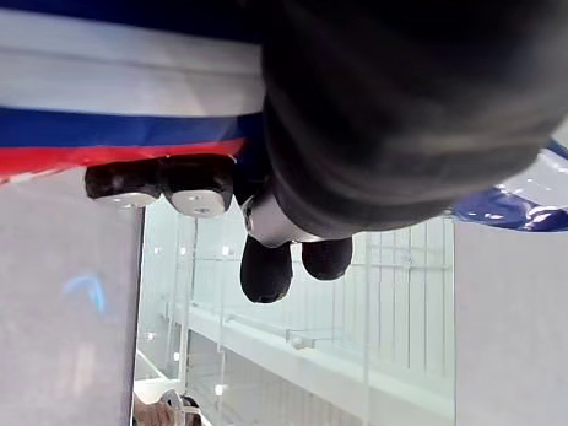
Q: Between the point at [349, 217] and the point at [529, 395], how far is it? (Unit: meters) Tell me briefly.
A: Just about 1.112 m.
Q: For the log: distance between the point at [288, 226] and the point at [139, 125]? (Unit: meters) Tell me briefly.
A: Best guess: 0.050 m.
Q: Tell me the distance from the viewpoint to the point at [313, 127]. (Unit: meters) Tell me briefly.
A: It's roughly 0.069 m from the lens.
Q: Which has the larger depth value, the point at [398, 131] or the point at [257, 273]? Tell me briefly.
A: The point at [257, 273] is the farther one.
Q: what depth is the point at [349, 217] at
(Unit: meters) Tell me briefly.
A: Approximately 0.085 m.
